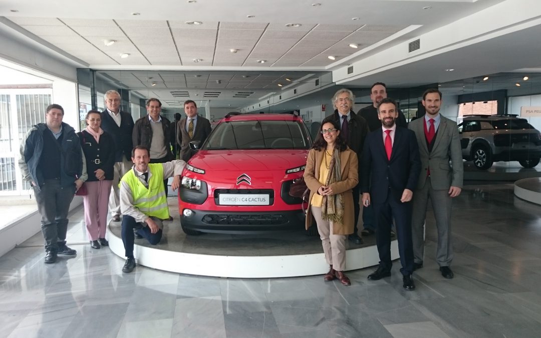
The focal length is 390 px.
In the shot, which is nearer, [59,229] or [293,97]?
[59,229]

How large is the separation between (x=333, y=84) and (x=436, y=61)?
11.8 ft

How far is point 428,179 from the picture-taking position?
10.8ft

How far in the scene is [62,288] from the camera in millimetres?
3238

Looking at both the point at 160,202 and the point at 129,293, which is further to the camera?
the point at 160,202

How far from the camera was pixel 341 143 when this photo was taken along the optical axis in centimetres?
308

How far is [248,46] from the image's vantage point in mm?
7359

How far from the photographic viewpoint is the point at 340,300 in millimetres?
2928

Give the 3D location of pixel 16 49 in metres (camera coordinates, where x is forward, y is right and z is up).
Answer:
(6.12, -3.95, 1.85)

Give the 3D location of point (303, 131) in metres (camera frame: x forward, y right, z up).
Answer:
(4.35, 0.37, 0.42)

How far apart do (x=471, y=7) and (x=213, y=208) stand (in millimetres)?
4225

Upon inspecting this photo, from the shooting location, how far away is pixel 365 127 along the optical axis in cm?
372

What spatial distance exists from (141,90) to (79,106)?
1.69m

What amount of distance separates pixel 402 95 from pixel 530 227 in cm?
701

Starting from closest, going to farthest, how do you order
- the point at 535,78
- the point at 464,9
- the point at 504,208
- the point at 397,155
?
the point at 397,155 < the point at 464,9 < the point at 504,208 < the point at 535,78

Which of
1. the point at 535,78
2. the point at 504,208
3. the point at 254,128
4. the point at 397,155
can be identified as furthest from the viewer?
the point at 535,78

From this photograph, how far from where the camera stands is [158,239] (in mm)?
3666

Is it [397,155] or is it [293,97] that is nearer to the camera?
[397,155]

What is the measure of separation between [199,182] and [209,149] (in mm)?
761

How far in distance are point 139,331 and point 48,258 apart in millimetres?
1909

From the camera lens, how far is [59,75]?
8180 millimetres

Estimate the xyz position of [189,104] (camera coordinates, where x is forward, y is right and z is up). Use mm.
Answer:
(5051, -1038, 829)

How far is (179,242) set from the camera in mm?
3729
